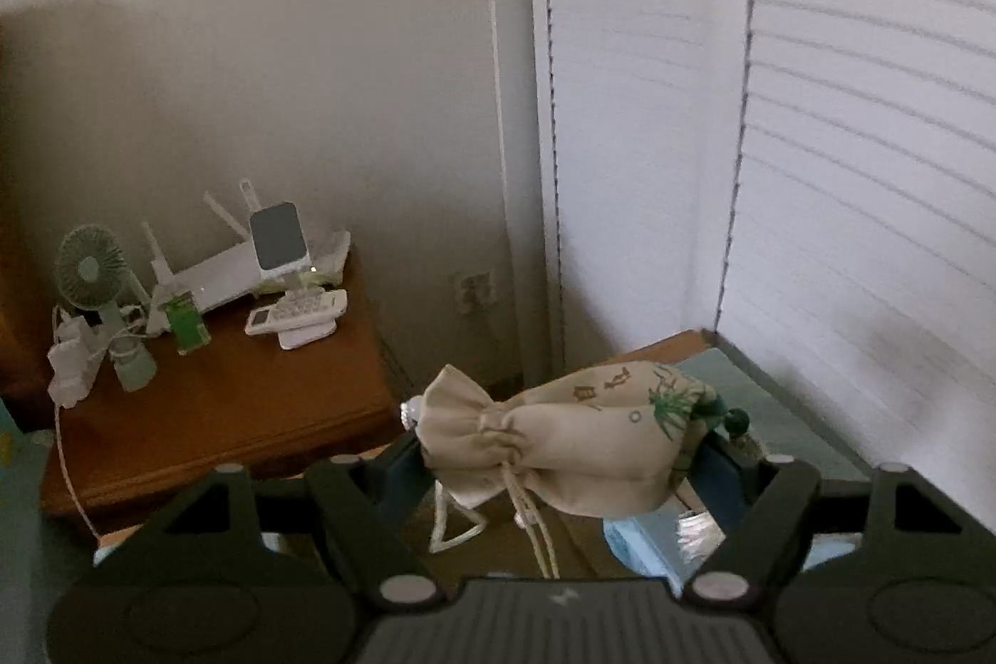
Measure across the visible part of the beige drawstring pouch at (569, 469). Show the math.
True size ≈ 6.4 cm
Endpoints: (434, 472), (687, 467)
Size in the image = √((687 - 434)² + (472 - 467)²) = 253 px
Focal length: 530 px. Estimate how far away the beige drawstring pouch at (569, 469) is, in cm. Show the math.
Distance = focal length · true size / size in the image = 530 · 6.4 / 253 = 13.4 cm
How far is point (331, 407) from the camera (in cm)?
49.4
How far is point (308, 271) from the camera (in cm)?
64.6
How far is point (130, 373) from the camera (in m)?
0.495
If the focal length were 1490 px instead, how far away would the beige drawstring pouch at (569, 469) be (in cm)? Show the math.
Distance = focal length · true size / size in the image = 1490 · 6.4 / 253 = 37.7 cm
